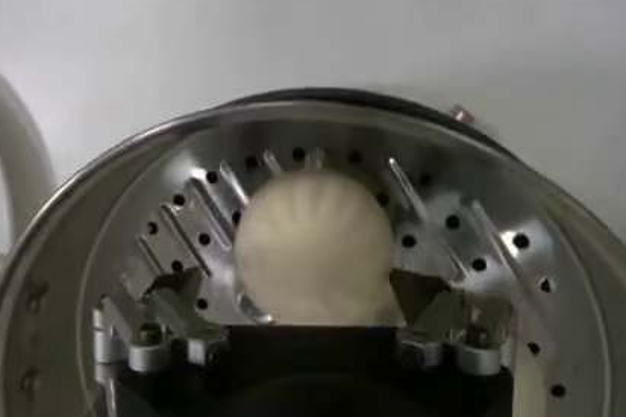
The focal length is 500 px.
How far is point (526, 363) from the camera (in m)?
0.246
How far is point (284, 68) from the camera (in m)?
0.393
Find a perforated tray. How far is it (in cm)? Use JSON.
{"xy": [496, 260], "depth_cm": 24.3}
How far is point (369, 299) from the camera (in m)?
0.241
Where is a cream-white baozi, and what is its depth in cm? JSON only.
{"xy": [314, 244], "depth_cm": 21.9}
